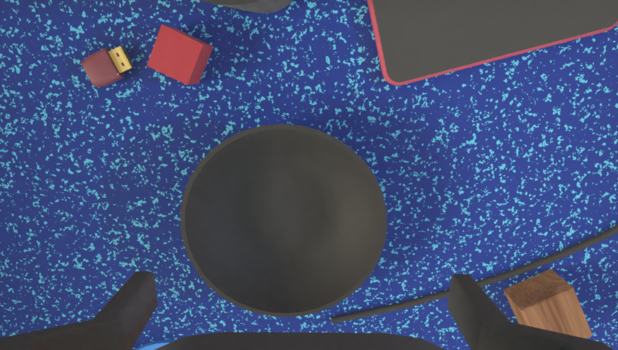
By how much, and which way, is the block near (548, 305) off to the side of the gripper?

right 17 cm

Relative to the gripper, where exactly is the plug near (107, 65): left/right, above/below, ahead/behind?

left 12 cm, then up 6 cm, then forward 15 cm

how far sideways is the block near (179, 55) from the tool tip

left 7 cm

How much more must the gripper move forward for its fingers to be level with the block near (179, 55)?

13 cm

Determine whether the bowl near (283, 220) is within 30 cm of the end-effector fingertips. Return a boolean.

true

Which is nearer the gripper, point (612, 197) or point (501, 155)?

point (501, 155)

